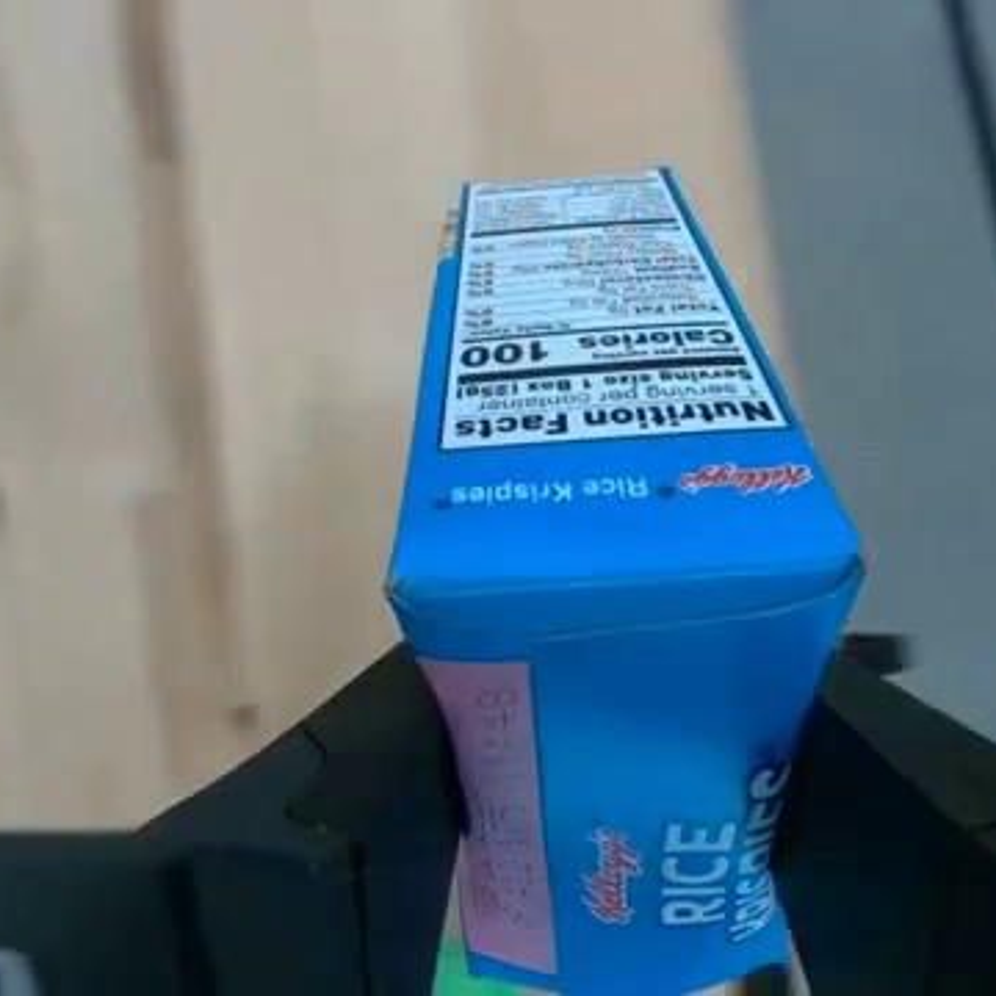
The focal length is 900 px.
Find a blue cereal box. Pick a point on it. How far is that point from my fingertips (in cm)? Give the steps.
Where the fingertips would meet: pixel (601, 656), depth ≈ 10.9 cm
Blue cereal box: pixel (615, 554), depth ≈ 7.3 cm
Ahead = object depth - fingertip depth = 7.3 - 10.9 = -3.6 cm
Right of the fingertips ≈ -0.2 cm
Down from the fingertips ≈ -1.4 cm
Straight-line distance = sqrt(ahead^2 + right^2 + down^2) = sqrt((-3.6)^2 + (-0.2)^2 + (-1.4)^2) = 3.9 cm
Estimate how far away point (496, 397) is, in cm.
9.4
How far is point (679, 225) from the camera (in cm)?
13.1
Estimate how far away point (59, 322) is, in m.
0.37
